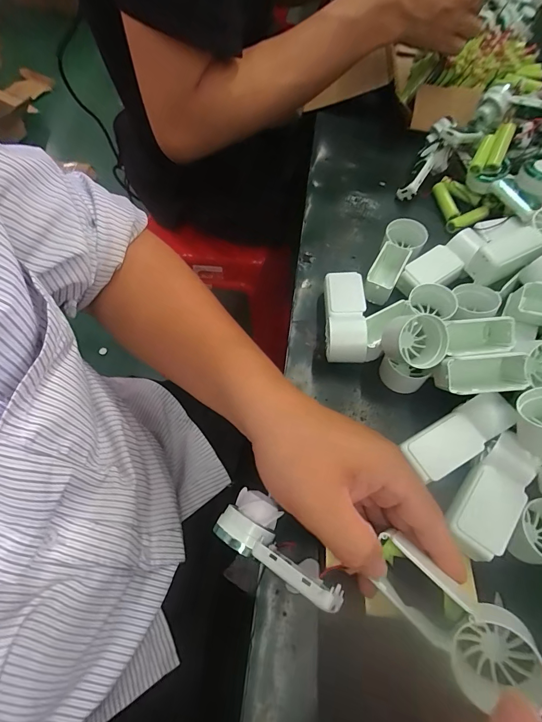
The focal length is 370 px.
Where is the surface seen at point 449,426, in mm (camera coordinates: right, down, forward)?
(132, 49, 273)

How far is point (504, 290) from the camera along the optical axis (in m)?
0.330

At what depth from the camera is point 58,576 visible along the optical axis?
226mm

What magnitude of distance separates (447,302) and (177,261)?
235 mm

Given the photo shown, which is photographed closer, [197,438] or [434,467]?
[434,467]

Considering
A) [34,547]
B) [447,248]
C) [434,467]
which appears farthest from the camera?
[447,248]

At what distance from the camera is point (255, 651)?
9.05 inches

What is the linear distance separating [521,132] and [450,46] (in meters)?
0.141

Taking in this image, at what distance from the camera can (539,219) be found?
328 mm

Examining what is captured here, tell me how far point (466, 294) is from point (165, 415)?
0.340 meters

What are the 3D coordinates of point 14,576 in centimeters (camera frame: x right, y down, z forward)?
(-14.7, 12.4, 21.1)

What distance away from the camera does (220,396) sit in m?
0.238

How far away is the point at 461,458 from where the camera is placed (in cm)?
26.4

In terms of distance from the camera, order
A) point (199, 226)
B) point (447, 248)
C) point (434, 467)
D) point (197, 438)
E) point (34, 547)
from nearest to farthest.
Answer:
point (34, 547), point (434, 467), point (447, 248), point (197, 438), point (199, 226)

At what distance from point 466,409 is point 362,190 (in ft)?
0.952

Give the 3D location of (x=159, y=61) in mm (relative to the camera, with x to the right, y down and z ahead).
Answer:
(-109, -292, 358)

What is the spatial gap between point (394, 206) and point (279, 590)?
40.6 cm

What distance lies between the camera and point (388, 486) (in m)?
0.201

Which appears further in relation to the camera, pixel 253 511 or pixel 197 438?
pixel 197 438

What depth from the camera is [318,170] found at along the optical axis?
463 mm

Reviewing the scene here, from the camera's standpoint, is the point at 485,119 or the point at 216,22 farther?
the point at 485,119

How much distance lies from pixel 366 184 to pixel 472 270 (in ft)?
0.573

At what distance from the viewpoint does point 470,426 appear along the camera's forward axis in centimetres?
27.2
